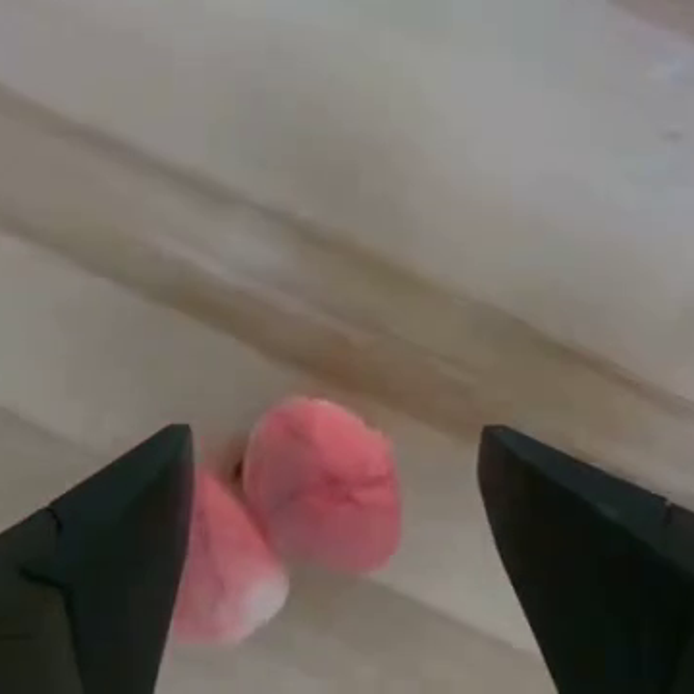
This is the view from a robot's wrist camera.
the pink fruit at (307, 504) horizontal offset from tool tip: 0.3 in to the left
